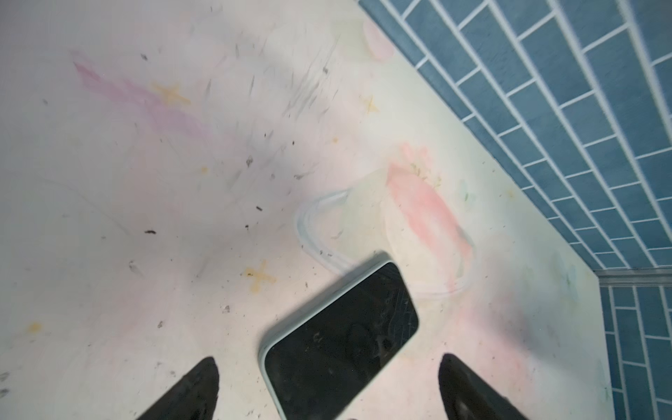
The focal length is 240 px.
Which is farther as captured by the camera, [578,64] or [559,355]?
[559,355]

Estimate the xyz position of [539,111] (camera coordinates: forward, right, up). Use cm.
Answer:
(36.3, 32.8, 17.0)

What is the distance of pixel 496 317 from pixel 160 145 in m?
0.427

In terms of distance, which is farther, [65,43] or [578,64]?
[578,64]

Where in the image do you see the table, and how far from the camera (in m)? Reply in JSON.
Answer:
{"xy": [145, 254], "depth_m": 0.143}

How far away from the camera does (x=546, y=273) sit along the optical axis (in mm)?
449

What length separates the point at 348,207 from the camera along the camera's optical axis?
0.230 m

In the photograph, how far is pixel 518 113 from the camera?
14.80 inches

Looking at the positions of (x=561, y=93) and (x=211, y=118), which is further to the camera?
(x=561, y=93)

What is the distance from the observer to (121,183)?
0.470 ft

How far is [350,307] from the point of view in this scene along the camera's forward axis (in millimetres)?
198

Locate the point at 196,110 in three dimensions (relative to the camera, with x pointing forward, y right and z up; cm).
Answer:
(17.3, -9.6, 8.2)

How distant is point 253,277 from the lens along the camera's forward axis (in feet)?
0.566

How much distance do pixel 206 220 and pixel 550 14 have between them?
426 mm

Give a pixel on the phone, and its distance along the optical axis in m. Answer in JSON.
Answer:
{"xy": [341, 341], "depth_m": 0.189}

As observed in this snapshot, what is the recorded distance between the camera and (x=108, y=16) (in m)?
0.156

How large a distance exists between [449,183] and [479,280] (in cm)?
13.2

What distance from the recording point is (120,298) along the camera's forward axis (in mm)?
134

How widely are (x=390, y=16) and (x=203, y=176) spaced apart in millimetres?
336
